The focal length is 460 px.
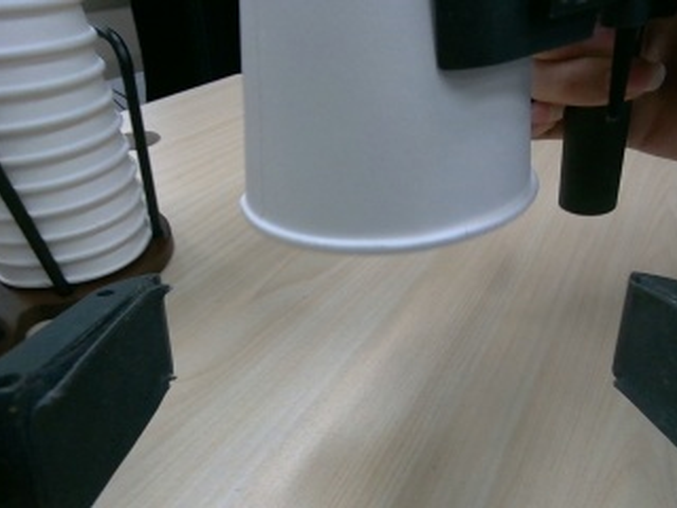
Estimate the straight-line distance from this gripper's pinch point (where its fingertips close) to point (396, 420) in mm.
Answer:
107

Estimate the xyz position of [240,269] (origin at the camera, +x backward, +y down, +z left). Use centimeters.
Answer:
(-28.2, 1.0, 6.0)

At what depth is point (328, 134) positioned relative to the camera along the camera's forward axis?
0.347 ft

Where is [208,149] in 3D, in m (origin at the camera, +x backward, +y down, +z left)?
(-0.426, -0.096, 0.119)

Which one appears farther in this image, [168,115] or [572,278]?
[168,115]

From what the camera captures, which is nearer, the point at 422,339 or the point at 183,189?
the point at 422,339

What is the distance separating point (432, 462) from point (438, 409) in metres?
0.03

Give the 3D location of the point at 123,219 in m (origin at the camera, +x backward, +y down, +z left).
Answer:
(-0.255, -0.019, 0.117)

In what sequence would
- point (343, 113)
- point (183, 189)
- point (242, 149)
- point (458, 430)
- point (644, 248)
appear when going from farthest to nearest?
1. point (242, 149)
2. point (183, 189)
3. point (644, 248)
4. point (458, 430)
5. point (343, 113)

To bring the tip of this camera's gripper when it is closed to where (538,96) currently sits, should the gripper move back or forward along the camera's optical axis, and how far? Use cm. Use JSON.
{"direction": "forward", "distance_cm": 6.3}

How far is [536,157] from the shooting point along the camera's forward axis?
0.41 meters

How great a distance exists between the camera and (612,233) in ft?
1.01

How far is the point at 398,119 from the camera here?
102 mm

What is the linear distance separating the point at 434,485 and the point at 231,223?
21.8 cm

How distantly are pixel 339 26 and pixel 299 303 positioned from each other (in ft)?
0.59

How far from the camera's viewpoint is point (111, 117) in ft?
0.79

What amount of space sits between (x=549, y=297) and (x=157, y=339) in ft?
0.76

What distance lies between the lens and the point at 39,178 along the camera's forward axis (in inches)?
8.54

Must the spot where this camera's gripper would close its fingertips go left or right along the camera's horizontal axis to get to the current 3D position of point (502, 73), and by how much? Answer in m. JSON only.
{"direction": "right", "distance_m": 0.024}

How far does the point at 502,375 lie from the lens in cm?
21.5

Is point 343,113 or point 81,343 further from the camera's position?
point 343,113

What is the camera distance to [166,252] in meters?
0.28

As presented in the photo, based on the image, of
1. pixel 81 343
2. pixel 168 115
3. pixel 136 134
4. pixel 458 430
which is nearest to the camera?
pixel 81 343

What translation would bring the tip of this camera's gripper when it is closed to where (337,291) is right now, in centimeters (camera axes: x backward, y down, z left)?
(-15.3, 1.4, 1.4)

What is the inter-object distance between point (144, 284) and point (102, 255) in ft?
0.61

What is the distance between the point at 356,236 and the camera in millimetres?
115
